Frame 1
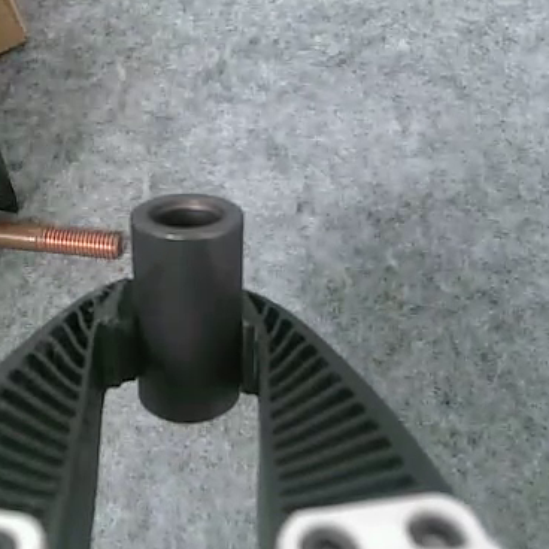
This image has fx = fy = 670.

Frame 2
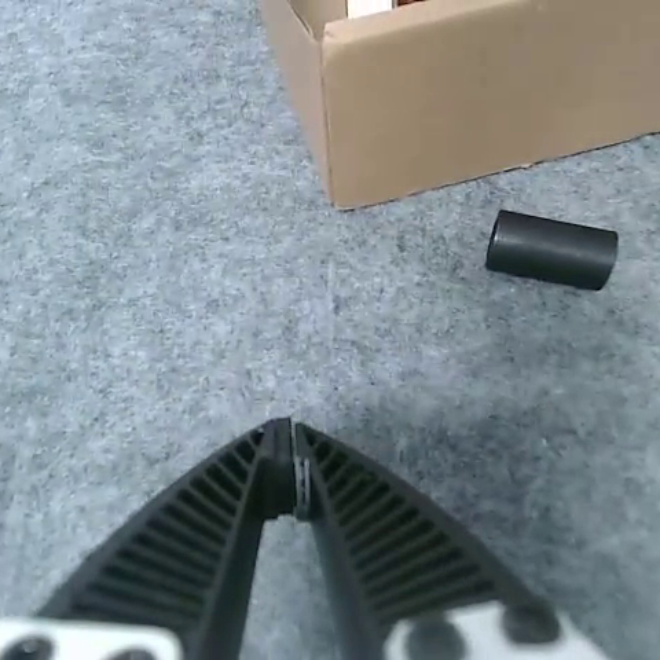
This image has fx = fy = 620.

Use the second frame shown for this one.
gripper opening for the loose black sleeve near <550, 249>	1.7 cm
